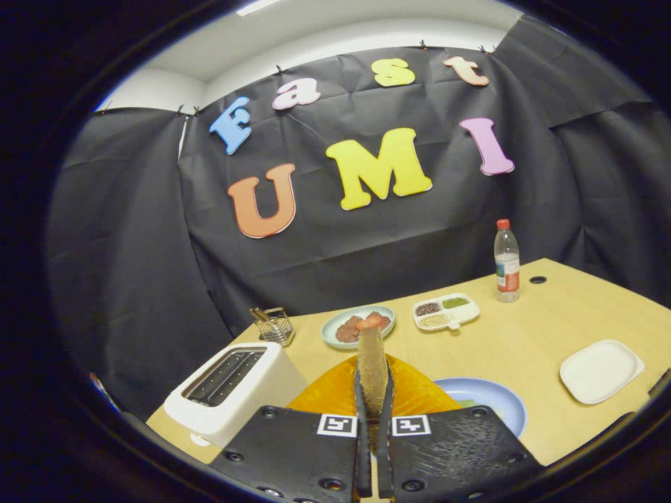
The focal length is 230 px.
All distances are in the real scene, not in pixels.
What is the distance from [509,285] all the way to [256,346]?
0.537 m

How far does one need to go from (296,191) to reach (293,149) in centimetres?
21.8

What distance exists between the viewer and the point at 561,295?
31.2 cm

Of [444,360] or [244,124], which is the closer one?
[444,360]

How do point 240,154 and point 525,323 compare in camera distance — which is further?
point 240,154

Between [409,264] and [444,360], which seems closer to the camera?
[444,360]

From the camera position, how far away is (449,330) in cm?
41.6

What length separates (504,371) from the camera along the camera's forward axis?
227 millimetres

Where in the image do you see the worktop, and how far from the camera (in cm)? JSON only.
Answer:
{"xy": [529, 342], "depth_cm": 25.5}

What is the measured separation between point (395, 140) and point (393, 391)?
902 millimetres

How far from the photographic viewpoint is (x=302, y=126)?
0.826m

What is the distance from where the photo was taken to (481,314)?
1.383ft

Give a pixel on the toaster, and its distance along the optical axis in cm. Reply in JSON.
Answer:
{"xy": [233, 398], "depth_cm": 15.5}

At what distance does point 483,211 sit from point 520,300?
458 millimetres

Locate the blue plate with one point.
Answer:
(493,405)

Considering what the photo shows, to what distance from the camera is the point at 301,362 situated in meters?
0.471

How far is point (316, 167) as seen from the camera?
843mm

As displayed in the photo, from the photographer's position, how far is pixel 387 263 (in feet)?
2.662

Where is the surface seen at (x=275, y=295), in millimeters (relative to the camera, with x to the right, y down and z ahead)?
(-261, 212, 923)

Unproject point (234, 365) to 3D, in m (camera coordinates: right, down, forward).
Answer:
(-0.147, 0.171, 0.243)
